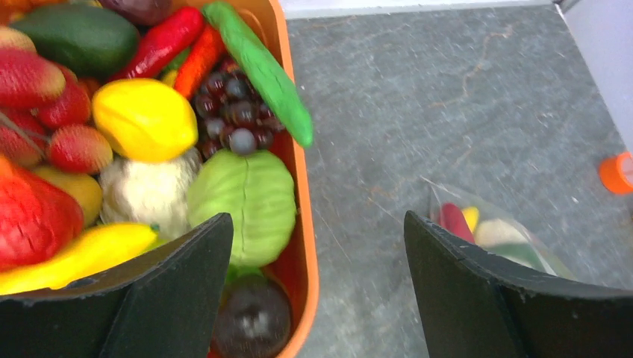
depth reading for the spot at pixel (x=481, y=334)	79mm
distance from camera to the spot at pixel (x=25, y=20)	246mm
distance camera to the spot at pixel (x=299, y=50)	498mm
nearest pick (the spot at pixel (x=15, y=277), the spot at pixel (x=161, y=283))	the spot at pixel (x=161, y=283)
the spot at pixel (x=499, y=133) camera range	520mm
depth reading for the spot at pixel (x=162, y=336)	84mm
